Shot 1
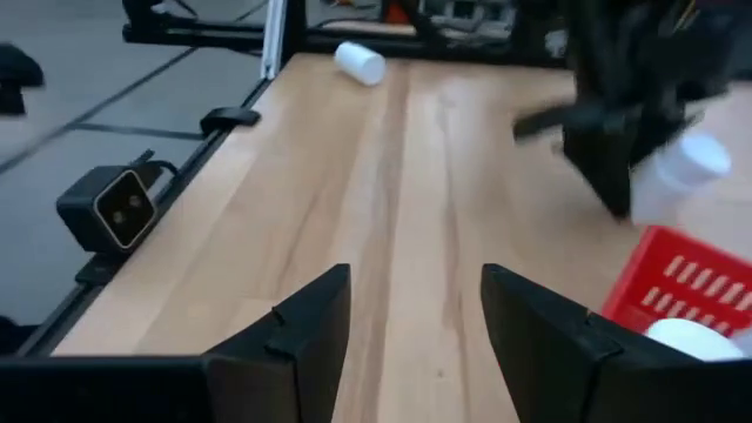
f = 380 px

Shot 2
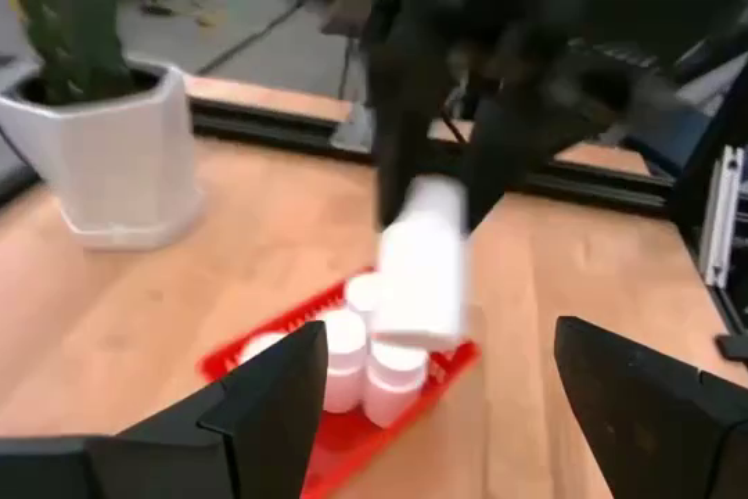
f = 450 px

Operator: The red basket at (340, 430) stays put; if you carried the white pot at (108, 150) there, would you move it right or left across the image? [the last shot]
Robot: right
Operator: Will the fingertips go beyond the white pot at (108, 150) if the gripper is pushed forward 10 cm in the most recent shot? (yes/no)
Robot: no
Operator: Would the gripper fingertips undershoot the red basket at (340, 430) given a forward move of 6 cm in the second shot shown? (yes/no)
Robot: yes
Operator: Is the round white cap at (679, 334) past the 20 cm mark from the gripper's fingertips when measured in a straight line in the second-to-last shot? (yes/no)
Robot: no
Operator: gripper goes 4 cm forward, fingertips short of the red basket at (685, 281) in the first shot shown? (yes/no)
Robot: yes
